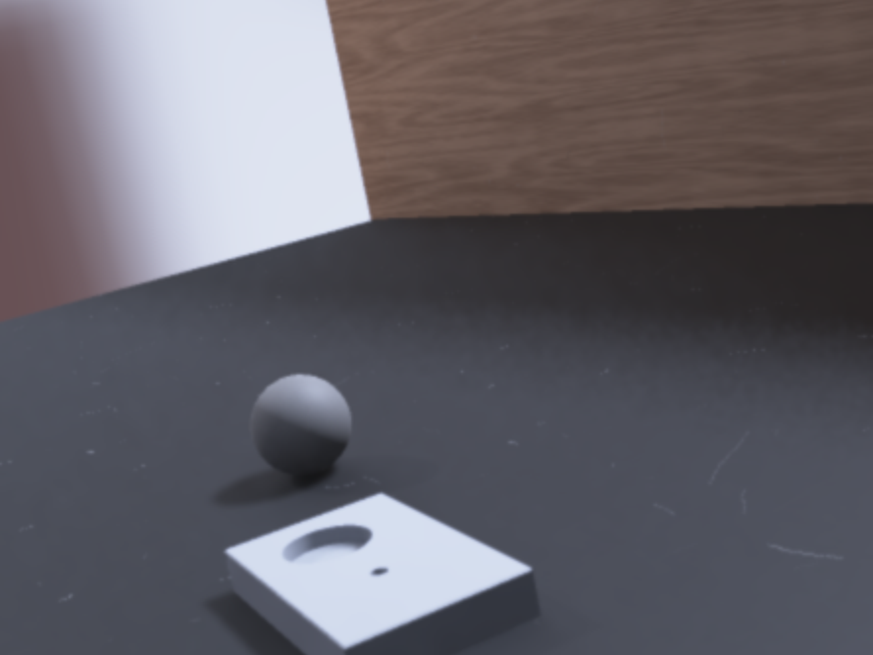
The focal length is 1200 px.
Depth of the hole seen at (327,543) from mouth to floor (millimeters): 6
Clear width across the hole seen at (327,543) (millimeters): 27
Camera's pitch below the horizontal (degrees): 12
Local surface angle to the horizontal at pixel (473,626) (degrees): 90
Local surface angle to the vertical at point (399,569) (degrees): 90
